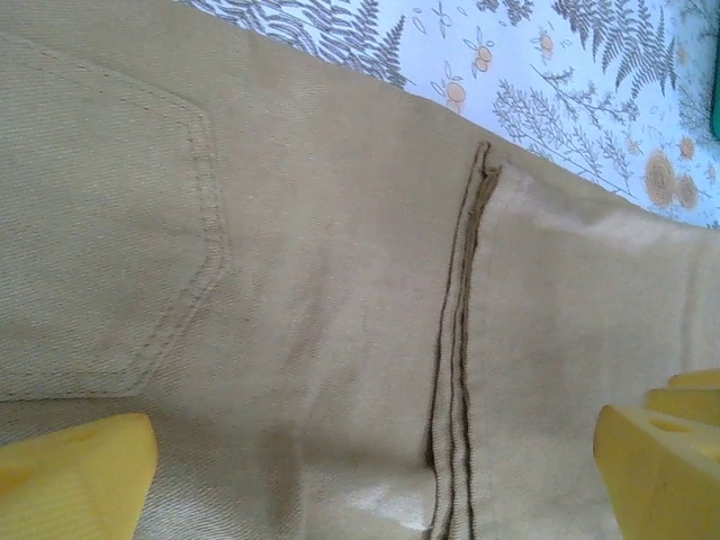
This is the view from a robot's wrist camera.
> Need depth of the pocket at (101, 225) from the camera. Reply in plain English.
Roughly 16.2 centimetres from the viewpoint.
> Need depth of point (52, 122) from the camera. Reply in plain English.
Roughly 15.6 centimetres from the viewpoint.
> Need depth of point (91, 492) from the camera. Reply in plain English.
Roughly 7.6 centimetres from the viewpoint.
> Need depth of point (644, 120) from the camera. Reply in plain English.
Roughly 34.3 centimetres from the viewpoint.
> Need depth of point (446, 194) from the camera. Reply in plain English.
Roughly 24.1 centimetres from the viewpoint.
